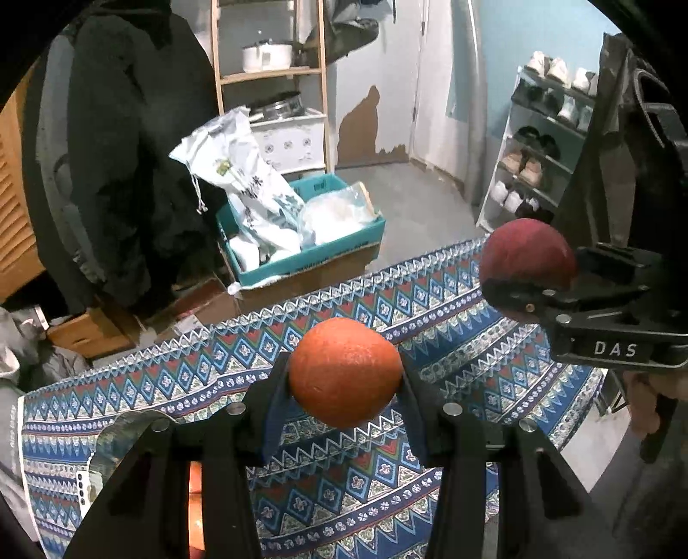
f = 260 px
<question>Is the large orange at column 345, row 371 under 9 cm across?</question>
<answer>Yep</answer>
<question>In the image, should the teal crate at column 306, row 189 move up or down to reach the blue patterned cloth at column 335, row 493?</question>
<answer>Down</answer>
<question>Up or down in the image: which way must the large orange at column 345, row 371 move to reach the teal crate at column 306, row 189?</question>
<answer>Up</answer>
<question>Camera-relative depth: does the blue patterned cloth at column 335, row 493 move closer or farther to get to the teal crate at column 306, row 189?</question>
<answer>Farther</answer>
